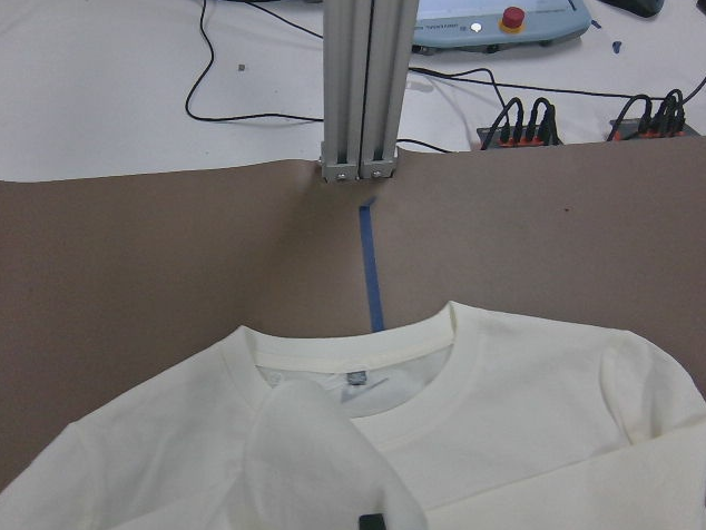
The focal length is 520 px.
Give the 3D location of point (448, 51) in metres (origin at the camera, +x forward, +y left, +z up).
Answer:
(0.740, -0.136, 0.304)

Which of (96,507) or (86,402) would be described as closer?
(96,507)

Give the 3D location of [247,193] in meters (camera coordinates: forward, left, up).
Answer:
(0.474, 0.096, 0.066)

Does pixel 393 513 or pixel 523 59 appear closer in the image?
pixel 393 513

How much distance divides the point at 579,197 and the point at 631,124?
0.780 ft

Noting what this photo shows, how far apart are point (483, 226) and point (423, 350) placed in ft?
0.437

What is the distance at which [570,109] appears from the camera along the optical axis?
0.688 m

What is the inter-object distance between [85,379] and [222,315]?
0.108 m

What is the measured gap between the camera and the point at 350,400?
1.242 ft

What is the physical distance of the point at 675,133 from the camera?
0.621m

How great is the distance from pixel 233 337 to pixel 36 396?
0.481ft

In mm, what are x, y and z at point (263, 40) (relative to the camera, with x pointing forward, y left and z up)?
(750, 129, 324)

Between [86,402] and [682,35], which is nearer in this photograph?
[86,402]

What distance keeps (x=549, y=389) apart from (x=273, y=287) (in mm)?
228

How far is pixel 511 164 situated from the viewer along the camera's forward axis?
49.9 cm

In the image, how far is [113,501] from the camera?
34.0 centimetres

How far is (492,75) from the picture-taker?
72.0cm

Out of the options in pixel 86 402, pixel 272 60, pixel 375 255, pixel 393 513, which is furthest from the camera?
pixel 272 60

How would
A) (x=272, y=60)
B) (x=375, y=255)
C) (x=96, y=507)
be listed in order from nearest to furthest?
1. (x=96, y=507)
2. (x=375, y=255)
3. (x=272, y=60)

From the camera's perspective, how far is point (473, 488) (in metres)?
0.350

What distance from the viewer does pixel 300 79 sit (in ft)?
2.329

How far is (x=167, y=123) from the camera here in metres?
0.663

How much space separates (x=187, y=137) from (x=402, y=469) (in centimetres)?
48.6
